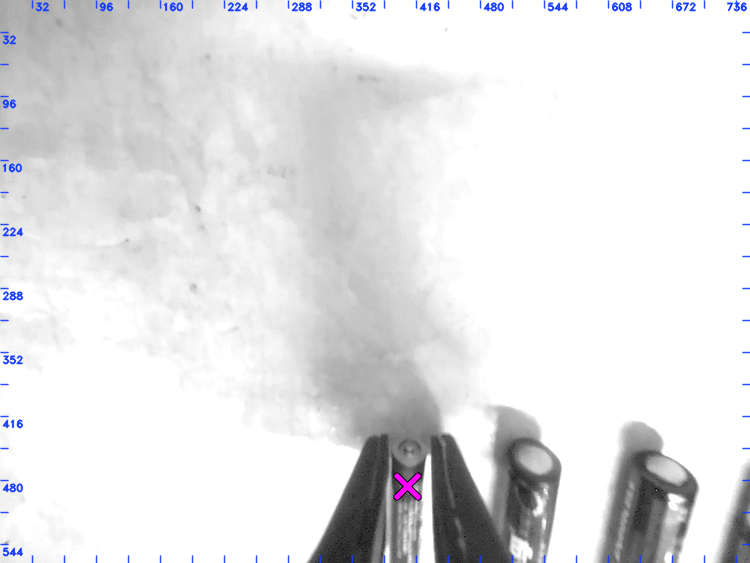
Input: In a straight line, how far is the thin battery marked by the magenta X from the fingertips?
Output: 0.9 cm
